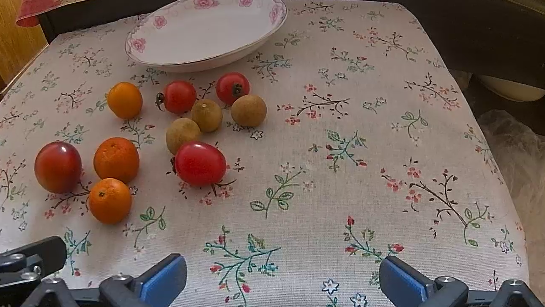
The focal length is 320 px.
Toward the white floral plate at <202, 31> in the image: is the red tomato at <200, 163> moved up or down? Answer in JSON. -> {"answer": "up"}
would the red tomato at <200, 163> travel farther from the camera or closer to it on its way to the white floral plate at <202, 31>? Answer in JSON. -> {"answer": "farther"}
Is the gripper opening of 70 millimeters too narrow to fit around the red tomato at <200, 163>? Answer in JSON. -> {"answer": false}
